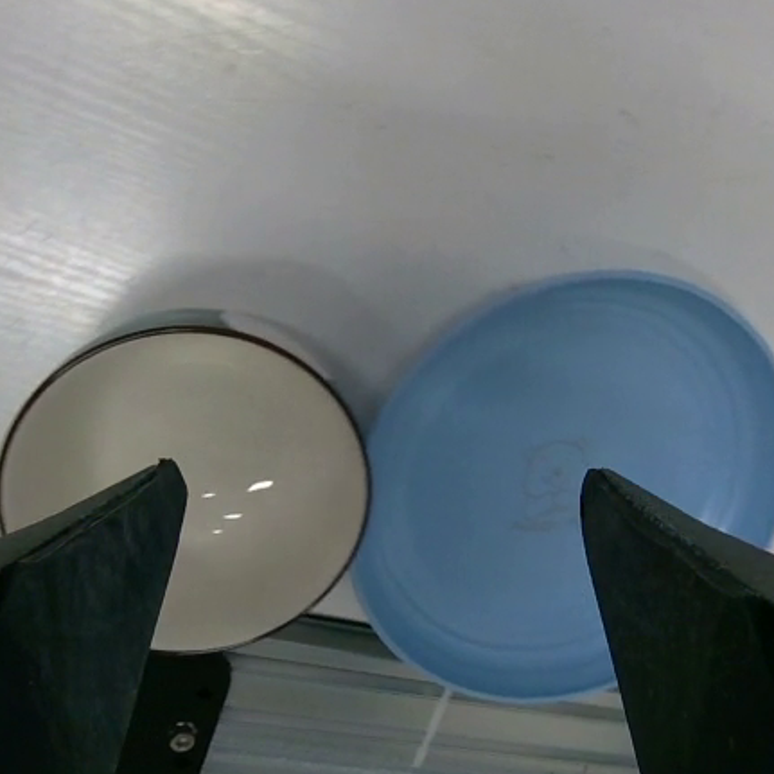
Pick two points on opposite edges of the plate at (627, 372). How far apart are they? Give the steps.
True size ≈ 19.7 cm
Opposite edges: (386, 640), (741, 318)
Apparent size = √((741 − 386)² + (640 − 318)²) = 479 px
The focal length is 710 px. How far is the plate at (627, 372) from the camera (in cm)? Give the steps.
Distance = focal length × true size ÷ apparent size = 710 × 19.7 ÷ 479 = 29.2 cm
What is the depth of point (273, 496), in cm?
27.6
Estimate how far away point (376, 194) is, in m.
0.261
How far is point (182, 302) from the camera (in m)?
0.259
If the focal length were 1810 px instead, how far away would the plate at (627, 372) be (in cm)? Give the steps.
Distance = focal length × true size ÷ apparent size = 1810 × 19.7 ÷ 479 = 74.4 cm
